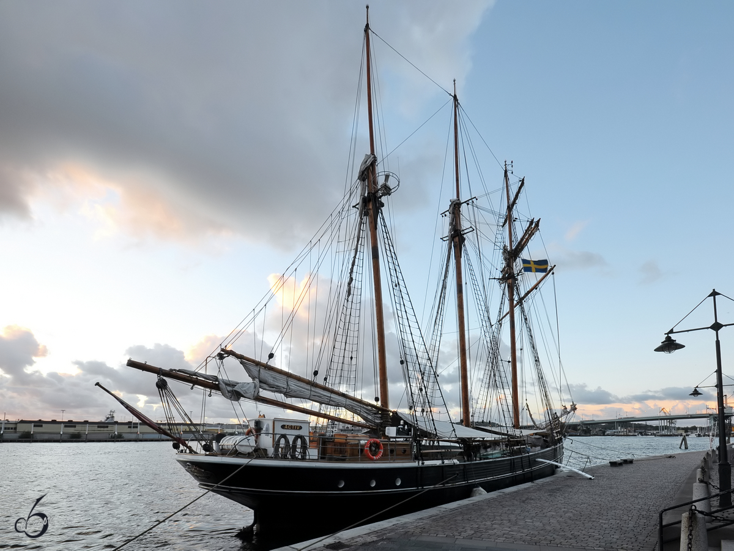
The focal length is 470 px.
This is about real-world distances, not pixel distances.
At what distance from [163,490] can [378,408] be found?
26.7 meters

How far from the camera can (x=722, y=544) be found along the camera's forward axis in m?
8.77

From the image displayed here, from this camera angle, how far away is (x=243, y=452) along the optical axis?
55.2 ft

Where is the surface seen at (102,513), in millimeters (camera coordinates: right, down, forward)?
(-15658, 14065, 27781)

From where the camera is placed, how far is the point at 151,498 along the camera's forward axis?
34.0 metres

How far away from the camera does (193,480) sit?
46.9 metres

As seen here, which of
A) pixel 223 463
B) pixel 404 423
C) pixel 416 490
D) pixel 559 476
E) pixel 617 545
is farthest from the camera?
pixel 559 476

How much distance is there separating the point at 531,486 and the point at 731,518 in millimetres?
10029

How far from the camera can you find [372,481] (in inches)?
684

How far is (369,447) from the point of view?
18078 mm

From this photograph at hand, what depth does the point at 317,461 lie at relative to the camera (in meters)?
16.2

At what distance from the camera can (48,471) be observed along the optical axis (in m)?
52.4

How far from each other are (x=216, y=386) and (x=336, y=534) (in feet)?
29.1

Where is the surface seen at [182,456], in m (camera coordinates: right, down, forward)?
(-6.80, 6.66, 17.30)

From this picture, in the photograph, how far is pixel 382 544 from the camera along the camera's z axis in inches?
414

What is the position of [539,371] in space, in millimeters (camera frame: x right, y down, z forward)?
(16004, 8897, 43625)

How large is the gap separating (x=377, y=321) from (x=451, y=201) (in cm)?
1519

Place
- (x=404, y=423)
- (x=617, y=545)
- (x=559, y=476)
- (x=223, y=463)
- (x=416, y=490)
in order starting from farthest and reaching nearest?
(x=559, y=476), (x=404, y=423), (x=416, y=490), (x=223, y=463), (x=617, y=545)

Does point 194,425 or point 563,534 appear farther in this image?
point 194,425

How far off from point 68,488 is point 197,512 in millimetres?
19276

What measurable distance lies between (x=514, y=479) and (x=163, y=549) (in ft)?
59.9

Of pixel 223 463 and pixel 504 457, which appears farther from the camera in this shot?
pixel 504 457

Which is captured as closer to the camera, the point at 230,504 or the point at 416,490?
the point at 416,490
